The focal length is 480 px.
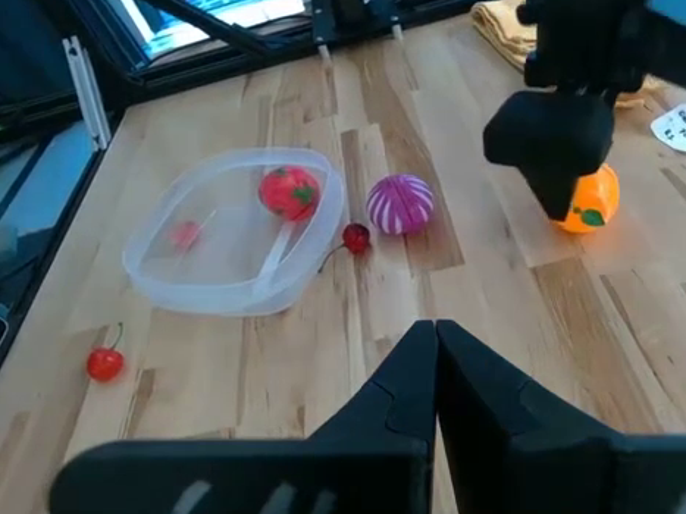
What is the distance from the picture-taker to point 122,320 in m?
0.429

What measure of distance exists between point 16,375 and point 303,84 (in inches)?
17.78

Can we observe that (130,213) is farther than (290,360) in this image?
Yes

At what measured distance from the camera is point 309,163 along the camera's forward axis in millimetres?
424

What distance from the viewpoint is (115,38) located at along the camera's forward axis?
707mm

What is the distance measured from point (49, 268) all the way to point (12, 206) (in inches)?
86.10

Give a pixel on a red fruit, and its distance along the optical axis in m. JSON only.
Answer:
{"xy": [288, 190], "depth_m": 0.430}

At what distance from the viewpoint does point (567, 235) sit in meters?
0.358

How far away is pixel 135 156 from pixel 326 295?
0.376m

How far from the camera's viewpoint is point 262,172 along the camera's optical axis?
0.452 meters

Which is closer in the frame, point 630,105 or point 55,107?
point 630,105

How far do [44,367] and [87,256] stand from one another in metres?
0.129

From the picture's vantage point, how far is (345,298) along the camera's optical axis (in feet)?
1.237

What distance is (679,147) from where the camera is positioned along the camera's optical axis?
384 mm

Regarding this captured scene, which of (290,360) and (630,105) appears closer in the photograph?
(290,360)

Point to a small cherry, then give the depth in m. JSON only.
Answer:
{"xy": [354, 238], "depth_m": 0.402}

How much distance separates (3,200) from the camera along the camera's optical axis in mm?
2383

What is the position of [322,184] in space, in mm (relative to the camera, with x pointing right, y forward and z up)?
(-17, 420, 63)

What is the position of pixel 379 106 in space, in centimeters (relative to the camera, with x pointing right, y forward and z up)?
(4.4, 55.9, 17.6)
